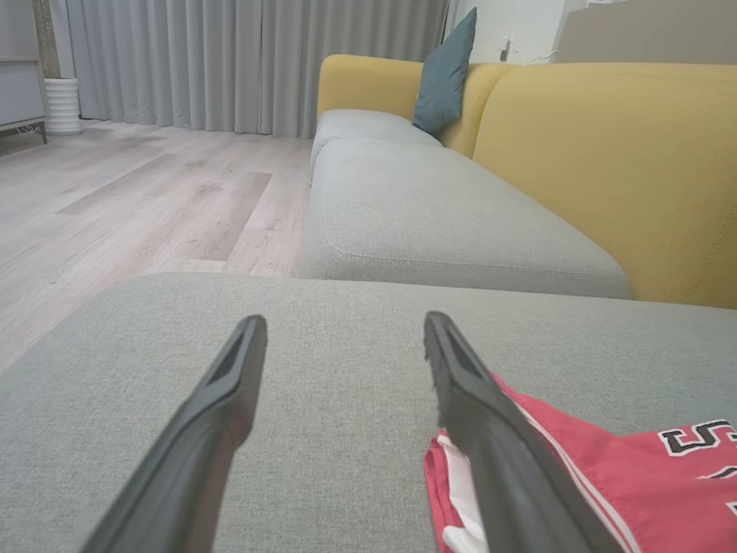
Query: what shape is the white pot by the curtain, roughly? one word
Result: Cylindrical
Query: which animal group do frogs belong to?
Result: Frogs are amphibians.
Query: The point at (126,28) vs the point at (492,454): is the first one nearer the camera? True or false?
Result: false
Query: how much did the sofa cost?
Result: Can't tell from a photo.
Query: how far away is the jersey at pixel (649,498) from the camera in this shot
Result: About 0.201m from the camera.
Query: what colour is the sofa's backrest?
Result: The backrest is yellow.
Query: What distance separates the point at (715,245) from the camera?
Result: Estimated at 0.633m.
